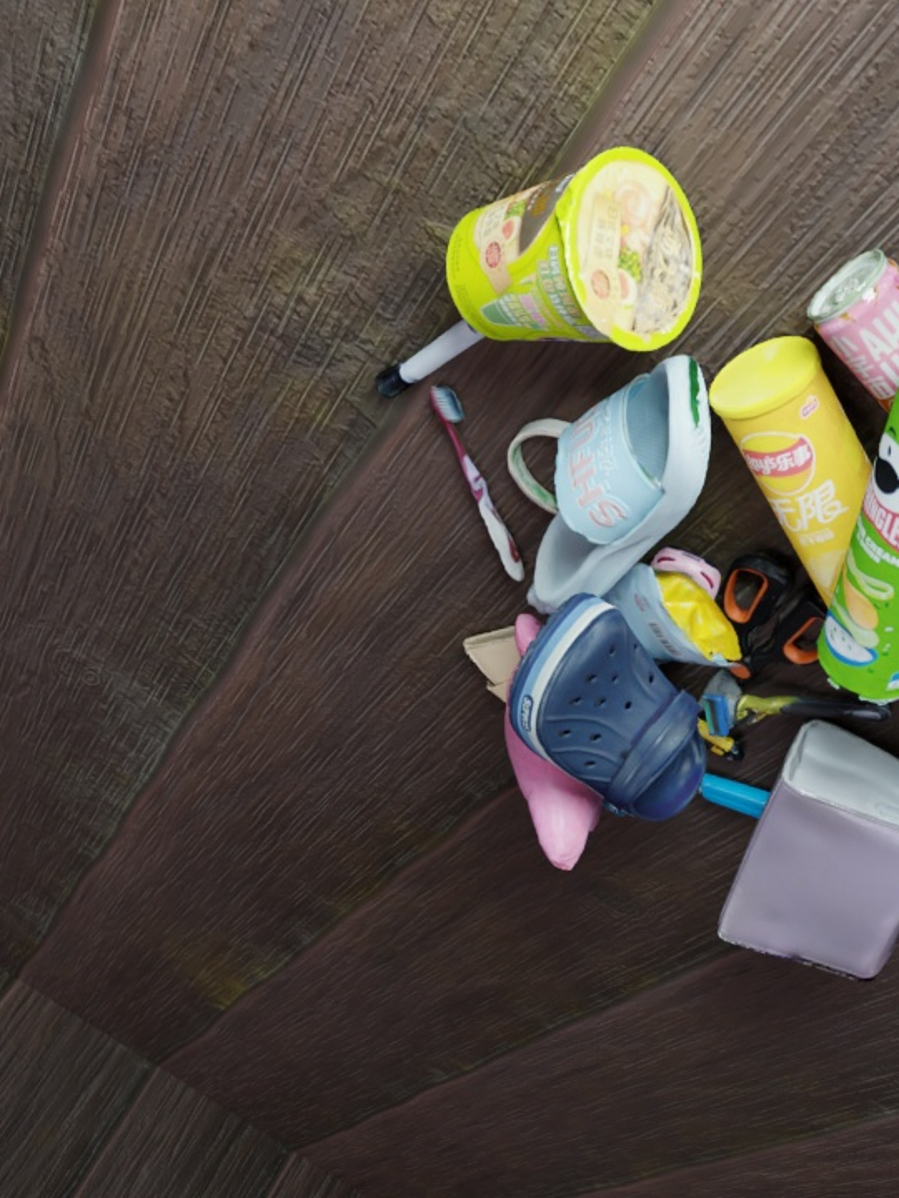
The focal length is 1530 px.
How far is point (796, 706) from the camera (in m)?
1.15
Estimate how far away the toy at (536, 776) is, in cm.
116.7
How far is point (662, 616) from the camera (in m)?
1.10
